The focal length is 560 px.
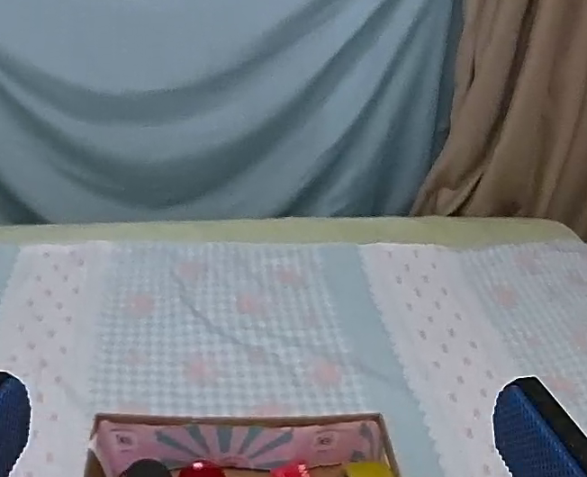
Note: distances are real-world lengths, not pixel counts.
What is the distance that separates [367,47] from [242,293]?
586mm

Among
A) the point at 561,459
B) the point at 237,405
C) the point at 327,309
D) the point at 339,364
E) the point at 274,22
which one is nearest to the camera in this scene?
the point at 561,459

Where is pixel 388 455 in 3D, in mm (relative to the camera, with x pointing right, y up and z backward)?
(101, -228, -543)

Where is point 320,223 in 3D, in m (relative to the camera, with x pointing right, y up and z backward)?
(0.050, 0.028, -1.038)

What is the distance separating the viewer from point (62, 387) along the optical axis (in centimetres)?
67.4

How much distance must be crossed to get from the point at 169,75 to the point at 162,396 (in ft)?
2.163

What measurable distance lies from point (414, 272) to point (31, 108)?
82.9 cm

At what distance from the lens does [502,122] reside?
3.270ft

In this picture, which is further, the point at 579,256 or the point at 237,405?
the point at 579,256

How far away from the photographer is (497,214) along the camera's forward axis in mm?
1129

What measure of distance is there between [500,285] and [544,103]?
374 millimetres

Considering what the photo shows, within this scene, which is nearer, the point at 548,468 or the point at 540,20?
the point at 548,468

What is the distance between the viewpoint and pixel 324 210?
1.305 metres

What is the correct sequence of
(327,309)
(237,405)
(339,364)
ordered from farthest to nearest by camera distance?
(327,309)
(339,364)
(237,405)

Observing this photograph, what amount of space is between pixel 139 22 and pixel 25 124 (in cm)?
33.7

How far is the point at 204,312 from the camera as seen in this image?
0.821 meters

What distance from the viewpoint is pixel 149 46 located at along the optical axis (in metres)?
1.021

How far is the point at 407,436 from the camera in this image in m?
0.669

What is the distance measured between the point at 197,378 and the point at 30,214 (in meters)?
0.713

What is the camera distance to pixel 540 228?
108.2cm

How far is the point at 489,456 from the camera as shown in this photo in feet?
2.117

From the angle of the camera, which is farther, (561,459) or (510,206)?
(510,206)

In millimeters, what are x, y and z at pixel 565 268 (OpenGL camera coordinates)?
(519, -59, -961)
